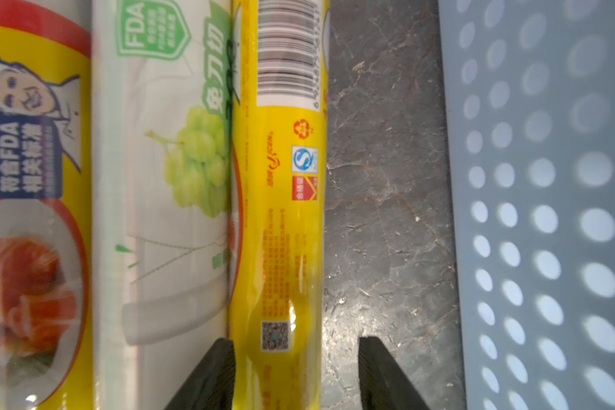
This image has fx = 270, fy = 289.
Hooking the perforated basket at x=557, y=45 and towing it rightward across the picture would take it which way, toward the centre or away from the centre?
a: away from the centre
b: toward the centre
a
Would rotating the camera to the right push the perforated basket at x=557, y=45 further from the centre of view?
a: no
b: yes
a
